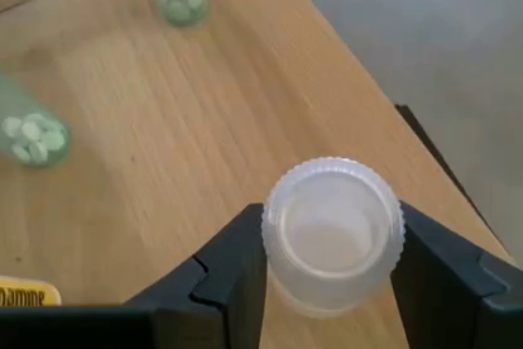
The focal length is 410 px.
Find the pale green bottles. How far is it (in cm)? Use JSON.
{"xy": [4, 111], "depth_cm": 13.7}
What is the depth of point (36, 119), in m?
0.153
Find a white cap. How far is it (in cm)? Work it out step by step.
Pixel: (334, 232)
Edge pixels: (292, 167), (371, 296)
Size in the image = sqrt((371 - 292)^2 + (296 - 167)^2) = 151 px
Physical size ≈ 3.2 cm
Depth = focal length * physical size / size in the image = 410 * 3.2 / 151 = 8.7 cm
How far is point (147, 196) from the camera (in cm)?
16.2
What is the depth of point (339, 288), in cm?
8.3
